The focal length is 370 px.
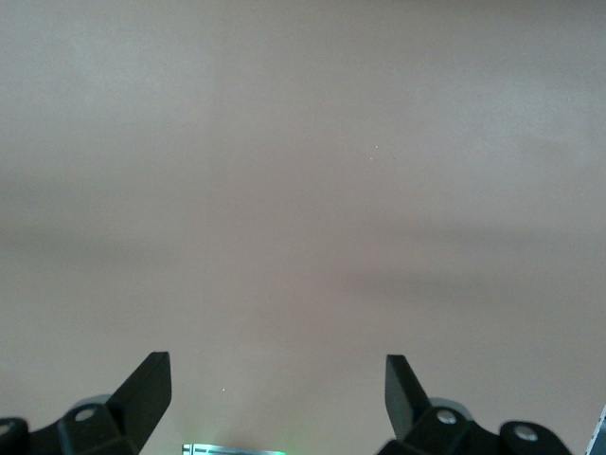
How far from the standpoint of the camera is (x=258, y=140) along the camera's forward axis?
0.547m

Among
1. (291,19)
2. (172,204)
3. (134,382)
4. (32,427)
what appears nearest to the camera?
(134,382)

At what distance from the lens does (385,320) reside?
24.45 inches

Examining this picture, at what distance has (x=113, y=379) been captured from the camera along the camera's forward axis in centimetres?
64.4

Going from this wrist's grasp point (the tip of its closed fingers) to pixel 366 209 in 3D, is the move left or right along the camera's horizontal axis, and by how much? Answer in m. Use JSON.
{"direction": "right", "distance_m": 0.107}

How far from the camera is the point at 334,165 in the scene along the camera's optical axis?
21.93 inches

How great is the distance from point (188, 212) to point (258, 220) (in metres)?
0.108

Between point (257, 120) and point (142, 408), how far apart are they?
1.545 ft

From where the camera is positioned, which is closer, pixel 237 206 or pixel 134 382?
pixel 134 382

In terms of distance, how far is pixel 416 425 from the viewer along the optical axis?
0.348 feet

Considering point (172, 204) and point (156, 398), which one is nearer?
point (156, 398)

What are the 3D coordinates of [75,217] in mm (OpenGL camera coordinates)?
(-361, 18, -571)

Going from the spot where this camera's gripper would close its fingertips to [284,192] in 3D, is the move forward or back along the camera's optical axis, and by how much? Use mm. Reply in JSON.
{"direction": "forward", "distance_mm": 403}

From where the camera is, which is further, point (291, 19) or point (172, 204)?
point (172, 204)

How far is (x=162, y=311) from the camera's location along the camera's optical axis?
0.613 m

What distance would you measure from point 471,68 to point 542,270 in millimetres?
345

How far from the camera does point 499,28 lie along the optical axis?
51.2 cm

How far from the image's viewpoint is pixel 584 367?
646 millimetres

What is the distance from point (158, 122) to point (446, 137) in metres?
0.429

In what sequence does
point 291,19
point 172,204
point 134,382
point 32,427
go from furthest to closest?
point 32,427 → point 172,204 → point 291,19 → point 134,382

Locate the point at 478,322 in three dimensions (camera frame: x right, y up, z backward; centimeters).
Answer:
(29.6, -16.0, -62.3)

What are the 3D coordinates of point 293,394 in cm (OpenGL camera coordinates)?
(-2.2, -29.8, -65.6)

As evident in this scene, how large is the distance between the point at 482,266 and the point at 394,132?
265 mm

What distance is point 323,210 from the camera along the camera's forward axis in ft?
1.883

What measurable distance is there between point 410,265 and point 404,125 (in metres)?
0.222

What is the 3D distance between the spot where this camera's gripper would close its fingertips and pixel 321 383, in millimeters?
534

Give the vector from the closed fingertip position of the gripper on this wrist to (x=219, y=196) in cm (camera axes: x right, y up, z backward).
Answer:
(-12.2, 11.0, -40.3)
